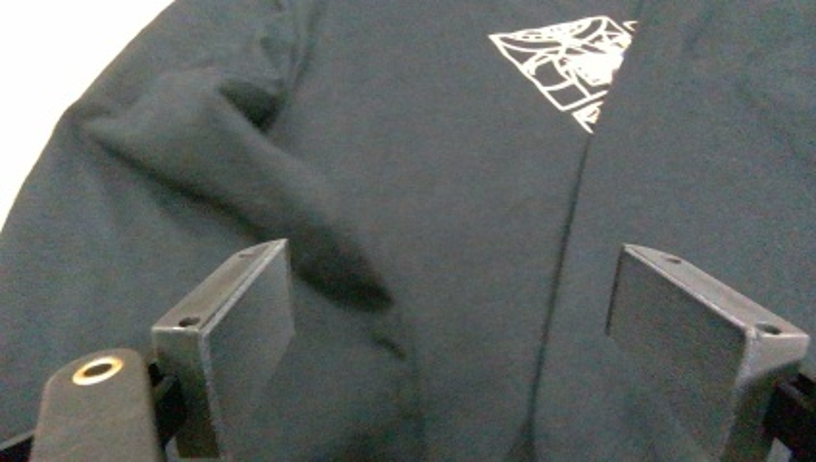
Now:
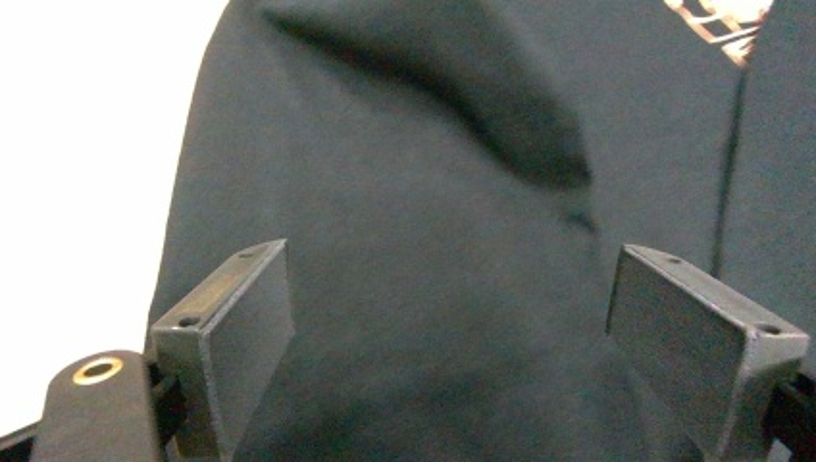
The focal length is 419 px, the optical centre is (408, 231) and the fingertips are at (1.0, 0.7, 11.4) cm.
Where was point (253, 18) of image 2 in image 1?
[81, 140]
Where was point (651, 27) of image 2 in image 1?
[498, 101]
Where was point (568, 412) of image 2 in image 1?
out of view
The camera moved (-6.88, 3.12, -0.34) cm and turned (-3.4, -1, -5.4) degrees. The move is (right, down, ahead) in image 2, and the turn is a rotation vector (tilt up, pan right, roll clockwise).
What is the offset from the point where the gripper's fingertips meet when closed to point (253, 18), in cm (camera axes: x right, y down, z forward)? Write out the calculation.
In image 1: (81, 140)
Lens distortion: small
With the camera's turn undone = (81, 140) rotated by (3.4, 1, 5.4) degrees = (98, 85)
Shift in x = 98 - 253 = -155 px
Pixels from centre = 98 - 408 = -310 px
Depth = (focal length · move right - pixels from centre · move ahead) / shift = (419 · (-6.88) - (-310) · (-0.34)) / (-155) = (-2882.72 - 105.4) / (-155) = -2988.12 / (-155) = 19.3 cm
Right of the camera ≈ -7.2 cm
Down from the camera ≈ -10.0 cm
From the fingertips = (right, down, depth) - fingertips = (-7.2, -10.0, 19.3) - (1.0, 0.7, 11.4) = (-8.2, -10.7, 7.9) cm
Between the fingers? no
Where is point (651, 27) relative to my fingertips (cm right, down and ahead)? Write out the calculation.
In image 1: (498, 101)
Lens distortion: small
With the camera's turn undone = (498, 101) rotated by (3.4, 1, 5.4) degrees = (521, 82)
Shift in x = 521 - 651 = -130 px
Pixels from centre = 521 - 408 = 113 px
Depth = (focal length · move right - pixels from centre · move ahead) / shift = (419 · (-6.88) - 113 · (-0.34)) / (-130) = (-2882.72 - (-38.42)) / (-130) = -2844.3 / (-130) = 21.9 cm
Right of the camera ≈ 12.9 cm
Down from the camera ≈ -10.7 cm
From the fingertips = (right, down, depth) - fingertips = (12.9, -10.7, 21.9) - (1.0, 0.7, 11.4) = (11.9, -11.4, 10.5) cm
Between the fingers? no
